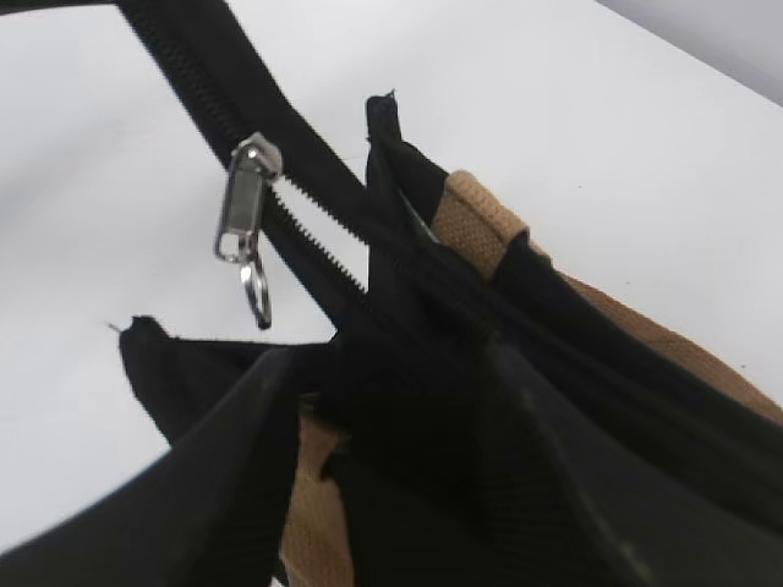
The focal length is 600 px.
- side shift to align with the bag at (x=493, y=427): 2 centimeters right
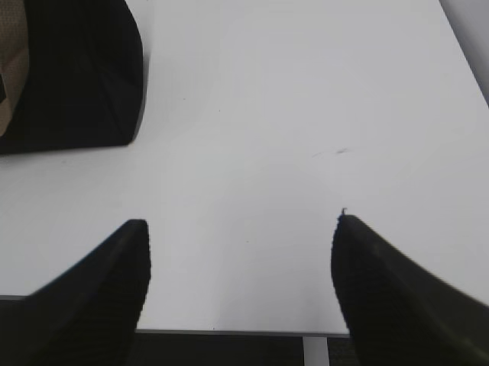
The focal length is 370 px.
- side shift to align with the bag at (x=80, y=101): 15 centimeters left
